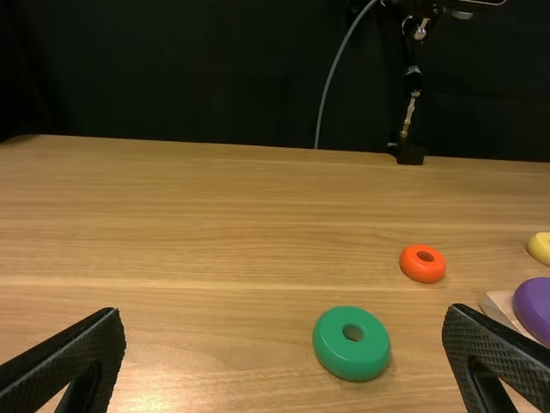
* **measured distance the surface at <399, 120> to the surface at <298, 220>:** 16.5 inches
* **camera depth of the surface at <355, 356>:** 9.0 inches
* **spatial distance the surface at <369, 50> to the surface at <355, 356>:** 22.6 inches
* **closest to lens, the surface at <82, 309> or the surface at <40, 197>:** The surface at <82, 309>
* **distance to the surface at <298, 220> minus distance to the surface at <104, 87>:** -9.2 inches
